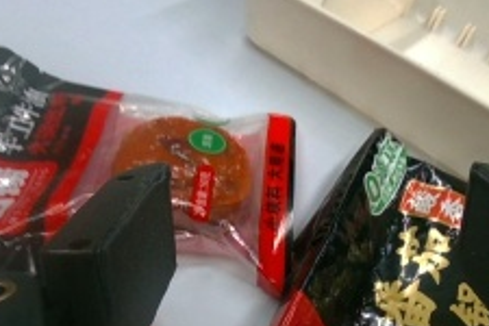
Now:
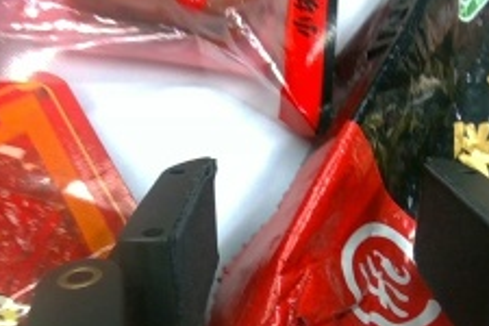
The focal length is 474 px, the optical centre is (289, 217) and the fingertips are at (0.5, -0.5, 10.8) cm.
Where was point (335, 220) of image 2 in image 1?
out of view
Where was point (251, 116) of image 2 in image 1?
[237, 284]
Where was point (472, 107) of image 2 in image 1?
[386, 271]
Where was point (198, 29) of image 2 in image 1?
[202, 231]
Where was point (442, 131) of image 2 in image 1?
[366, 289]
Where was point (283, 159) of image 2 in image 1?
[262, 313]
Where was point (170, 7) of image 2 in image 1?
[185, 221]
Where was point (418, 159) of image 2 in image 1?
[350, 308]
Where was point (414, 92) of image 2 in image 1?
[343, 265]
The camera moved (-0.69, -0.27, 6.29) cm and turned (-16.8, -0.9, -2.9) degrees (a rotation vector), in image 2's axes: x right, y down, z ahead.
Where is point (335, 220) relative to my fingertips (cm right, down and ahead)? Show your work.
Same point in image 1: out of view, so can't triangulate
Depth ≈ 9.8 cm
Right of the camera = (x - centre x) * depth / focal length = (335 - 289) * 9.8 / 474 = 1.0 cm
Down from the camera = (y - centre y) * depth / focal length = (220 - 217) * 9.8 / 474 = 0.1 cm
From the fingertips = (right, down, depth) - fingertips = (1.0, 0.1, 9.8) - (0.5, -0.5, 10.8) = (0.5, 0.6, -1.0) cm
Between the fingers? yes
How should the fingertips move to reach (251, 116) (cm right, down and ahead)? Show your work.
Same point in image 1: (237, 284)
Lens distortion: small
Corrected for the turn = (237, 284) rotated by (16.8, 0.9, 2.9) degrees = (245, 142)
Disparity in y = 142 - 116 = 26 px
Pixels from centre = 142 - 217 = -75 px
Depth = (focal length * move down - pixels from centre * move ahead) / disparity = (474 * (-0.27) - (-75) * 6.29) / 26 = (-127.98 - (-471.75)) / 26 = 343.77 / 26 = 13.2 cm
Right of the camera = (x - centre x) * depth / focal length = (251 - 289) * 13.2 / 474 = -1.1 cm
Down from the camera = (y - centre y) * depth / focal length = (116 - 217) * 13.2 / 474 = -2.8 cm
From the fingertips = (right, down, depth) - fingertips = (-1.1, -2.8, 13.2) - (0.5, -0.5, 10.8) = (-1.6, -2.3, 2.4) cm
Between the fingers? no
